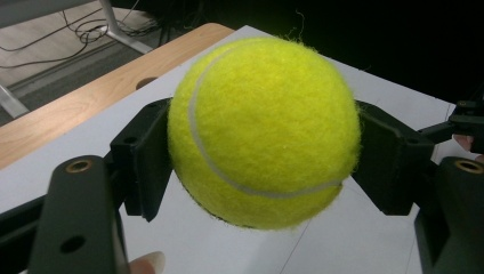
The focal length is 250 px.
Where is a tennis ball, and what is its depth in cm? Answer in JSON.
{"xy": [264, 123], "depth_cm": 7.6}
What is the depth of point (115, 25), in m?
1.73
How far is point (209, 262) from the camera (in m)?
0.22
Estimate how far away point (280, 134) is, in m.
0.08
